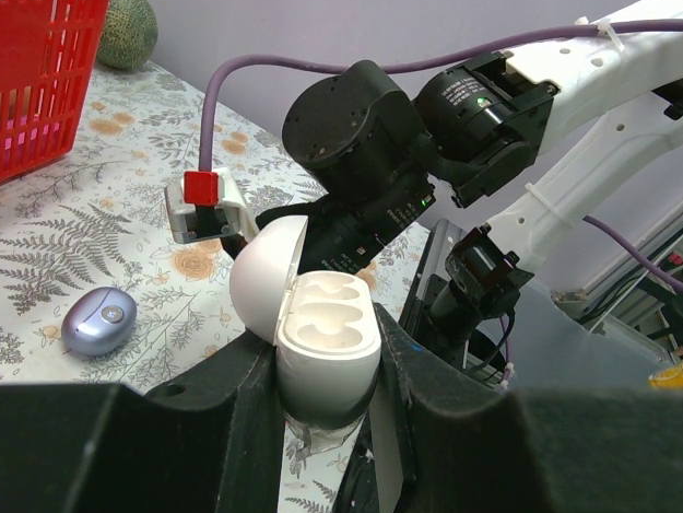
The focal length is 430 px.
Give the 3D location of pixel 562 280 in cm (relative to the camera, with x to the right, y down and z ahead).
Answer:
(40.1, 4.4, 78.2)

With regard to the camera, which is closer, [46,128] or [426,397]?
[426,397]

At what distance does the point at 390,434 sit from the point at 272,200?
0.557 meters

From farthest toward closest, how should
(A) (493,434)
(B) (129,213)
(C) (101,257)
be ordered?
(B) (129,213), (C) (101,257), (A) (493,434)

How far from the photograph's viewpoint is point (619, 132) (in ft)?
1.297

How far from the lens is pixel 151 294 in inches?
16.13

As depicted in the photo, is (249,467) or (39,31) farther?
(39,31)

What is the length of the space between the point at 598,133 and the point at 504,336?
0.881ft

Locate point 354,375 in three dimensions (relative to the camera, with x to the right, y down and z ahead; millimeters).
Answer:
(3, 25, 89)

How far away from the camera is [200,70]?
79.4cm

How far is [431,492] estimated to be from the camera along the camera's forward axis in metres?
0.060

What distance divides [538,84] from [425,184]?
0.095 meters

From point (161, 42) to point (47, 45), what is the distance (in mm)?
477

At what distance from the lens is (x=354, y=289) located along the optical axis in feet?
0.389

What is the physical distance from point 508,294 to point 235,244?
31.3 centimetres

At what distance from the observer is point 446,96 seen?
28.4 cm

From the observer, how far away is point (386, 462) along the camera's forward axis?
8.9 centimetres

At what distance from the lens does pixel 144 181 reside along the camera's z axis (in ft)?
1.728

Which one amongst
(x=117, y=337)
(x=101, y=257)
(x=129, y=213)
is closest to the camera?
(x=117, y=337)

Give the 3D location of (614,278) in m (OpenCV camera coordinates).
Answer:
(0.458, 0.037, 0.721)

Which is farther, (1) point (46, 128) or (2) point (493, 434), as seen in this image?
(1) point (46, 128)

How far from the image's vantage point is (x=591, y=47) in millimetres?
291

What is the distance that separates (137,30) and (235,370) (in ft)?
2.406
